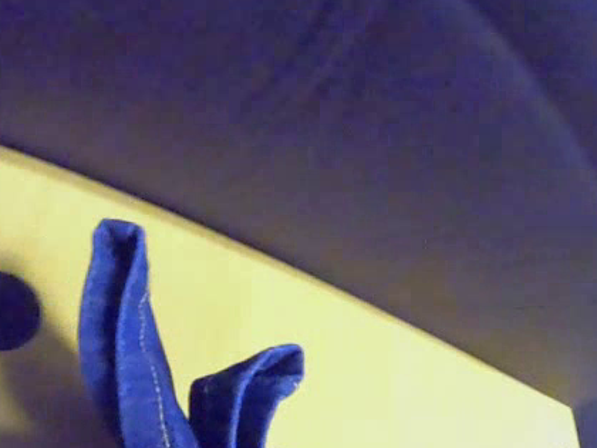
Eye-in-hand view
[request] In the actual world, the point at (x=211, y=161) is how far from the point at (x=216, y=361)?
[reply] approx. 154mm
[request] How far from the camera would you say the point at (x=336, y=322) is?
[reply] approx. 402mm
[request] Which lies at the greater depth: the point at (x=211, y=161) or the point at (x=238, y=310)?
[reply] the point at (x=238, y=310)
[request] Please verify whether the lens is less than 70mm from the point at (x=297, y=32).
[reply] no
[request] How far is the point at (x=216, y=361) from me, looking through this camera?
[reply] approx. 292mm
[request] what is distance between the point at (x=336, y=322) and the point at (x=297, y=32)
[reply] approx. 306mm
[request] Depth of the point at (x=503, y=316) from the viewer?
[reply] approx. 385mm
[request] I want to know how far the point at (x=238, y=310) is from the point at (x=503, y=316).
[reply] approx. 244mm
